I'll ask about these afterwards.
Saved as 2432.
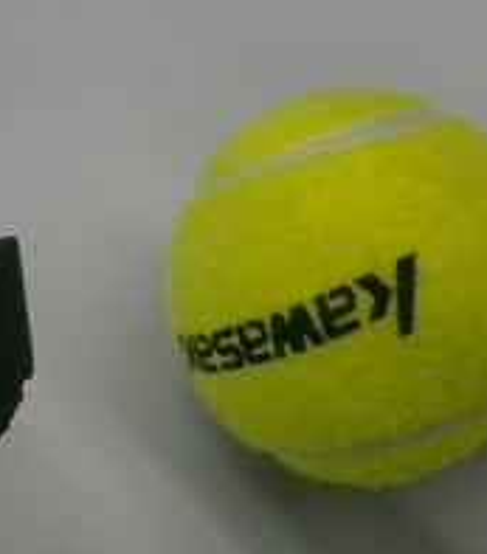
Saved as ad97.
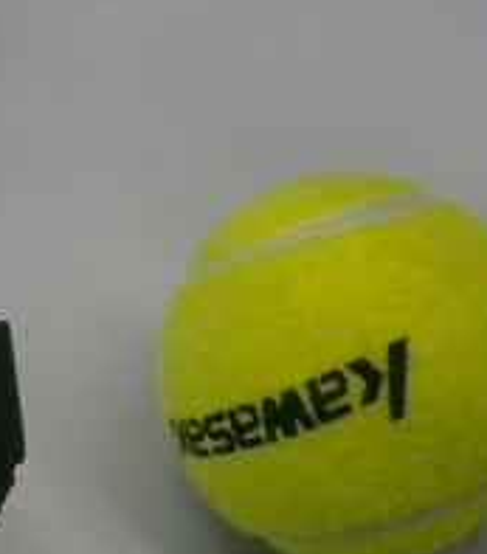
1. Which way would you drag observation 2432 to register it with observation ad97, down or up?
Down
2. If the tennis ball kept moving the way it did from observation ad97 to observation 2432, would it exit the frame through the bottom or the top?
The top
